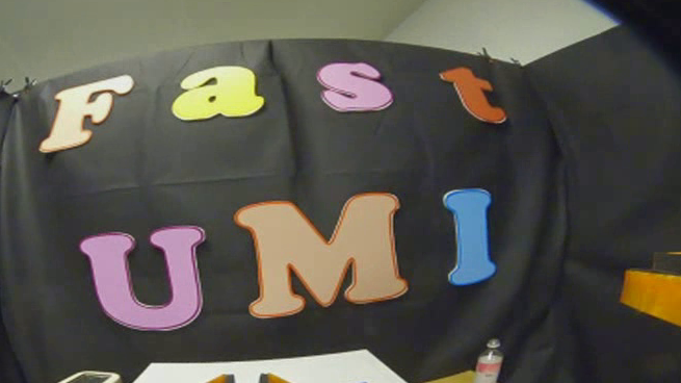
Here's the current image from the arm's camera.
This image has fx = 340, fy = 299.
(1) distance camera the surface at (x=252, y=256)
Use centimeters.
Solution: 65.2 cm, roughly.
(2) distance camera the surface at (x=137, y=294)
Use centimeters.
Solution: 56.6 cm, roughly.
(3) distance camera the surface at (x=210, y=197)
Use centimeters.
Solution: 66.6 cm, roughly.
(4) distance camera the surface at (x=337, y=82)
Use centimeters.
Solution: 82.3 cm, roughly.
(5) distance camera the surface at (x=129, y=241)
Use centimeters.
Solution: 58.6 cm, roughly.
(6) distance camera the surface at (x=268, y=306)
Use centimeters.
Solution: 62.3 cm, roughly.
